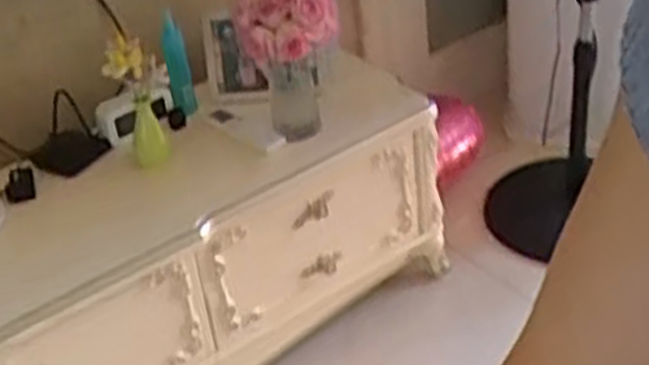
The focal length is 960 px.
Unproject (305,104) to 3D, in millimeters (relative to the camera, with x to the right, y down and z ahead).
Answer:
(-35, -146, 1802)

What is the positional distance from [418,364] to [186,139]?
0.618 meters

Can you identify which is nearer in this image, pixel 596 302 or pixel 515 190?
pixel 596 302

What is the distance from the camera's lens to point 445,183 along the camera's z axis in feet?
7.657

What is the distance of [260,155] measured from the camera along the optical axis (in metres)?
1.836

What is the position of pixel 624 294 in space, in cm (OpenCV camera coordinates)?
(11.2, 4.2, 36.4)

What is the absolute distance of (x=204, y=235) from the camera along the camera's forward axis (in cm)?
156.5

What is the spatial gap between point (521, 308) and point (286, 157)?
61.4 centimetres

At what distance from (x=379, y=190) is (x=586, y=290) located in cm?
142.9

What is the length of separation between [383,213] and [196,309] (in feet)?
1.390

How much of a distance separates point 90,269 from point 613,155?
1368mm

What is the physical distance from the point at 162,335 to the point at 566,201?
928 mm

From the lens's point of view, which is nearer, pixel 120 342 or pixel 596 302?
pixel 596 302

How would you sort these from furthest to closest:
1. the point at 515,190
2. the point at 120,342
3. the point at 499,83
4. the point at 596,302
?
1. the point at 499,83
2. the point at 515,190
3. the point at 120,342
4. the point at 596,302

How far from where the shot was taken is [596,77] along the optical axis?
2096 millimetres

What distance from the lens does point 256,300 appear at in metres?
1.698

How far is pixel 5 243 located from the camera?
1555mm

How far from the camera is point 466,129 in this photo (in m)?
2.269

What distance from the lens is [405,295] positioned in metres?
1.953

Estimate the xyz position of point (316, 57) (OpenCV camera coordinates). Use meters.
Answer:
(-0.016, -0.239, 1.840)

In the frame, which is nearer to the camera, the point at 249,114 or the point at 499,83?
the point at 249,114

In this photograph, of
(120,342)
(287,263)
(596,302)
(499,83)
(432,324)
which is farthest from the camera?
(499,83)

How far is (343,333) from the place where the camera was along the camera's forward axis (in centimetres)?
188.0
